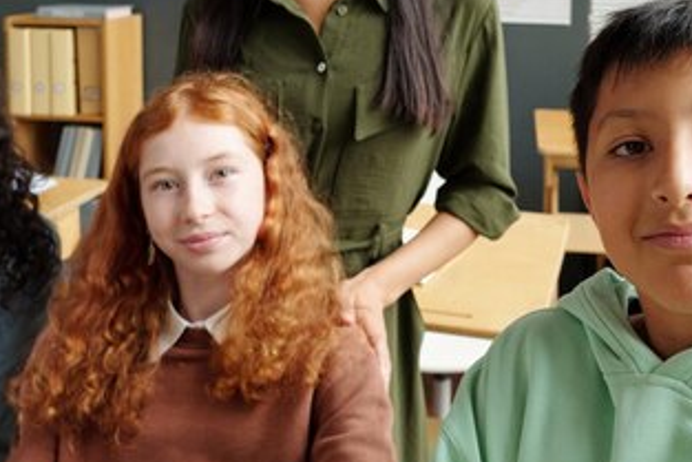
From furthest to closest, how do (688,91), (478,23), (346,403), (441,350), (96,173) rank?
(96,173)
(441,350)
(478,23)
(346,403)
(688,91)

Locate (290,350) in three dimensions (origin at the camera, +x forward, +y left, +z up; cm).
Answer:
(128, 6, -13)

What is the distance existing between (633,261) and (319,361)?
468mm

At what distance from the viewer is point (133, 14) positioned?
192 inches

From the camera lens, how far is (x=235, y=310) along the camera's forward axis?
1294 millimetres

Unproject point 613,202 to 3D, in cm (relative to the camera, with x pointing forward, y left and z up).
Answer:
(91, -20, 2)

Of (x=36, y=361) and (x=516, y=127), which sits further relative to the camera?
(x=516, y=127)

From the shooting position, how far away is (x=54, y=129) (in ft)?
16.0

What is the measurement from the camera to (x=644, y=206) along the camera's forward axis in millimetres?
891

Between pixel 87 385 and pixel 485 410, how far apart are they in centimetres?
49

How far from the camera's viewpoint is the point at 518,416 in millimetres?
971

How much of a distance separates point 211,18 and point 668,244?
2.96 feet

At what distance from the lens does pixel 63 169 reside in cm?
472

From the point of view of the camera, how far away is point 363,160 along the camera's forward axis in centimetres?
162

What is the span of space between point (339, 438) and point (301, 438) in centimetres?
5

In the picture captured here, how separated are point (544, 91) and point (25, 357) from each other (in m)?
3.45

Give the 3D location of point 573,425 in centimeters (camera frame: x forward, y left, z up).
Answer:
(95, -18, -15)

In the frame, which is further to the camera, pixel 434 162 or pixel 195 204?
pixel 434 162

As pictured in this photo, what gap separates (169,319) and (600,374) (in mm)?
555

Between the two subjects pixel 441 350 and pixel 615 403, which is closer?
pixel 615 403

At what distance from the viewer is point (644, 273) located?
2.96 ft

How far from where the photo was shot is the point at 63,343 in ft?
4.34

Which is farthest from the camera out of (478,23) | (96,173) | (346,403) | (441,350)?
(96,173)
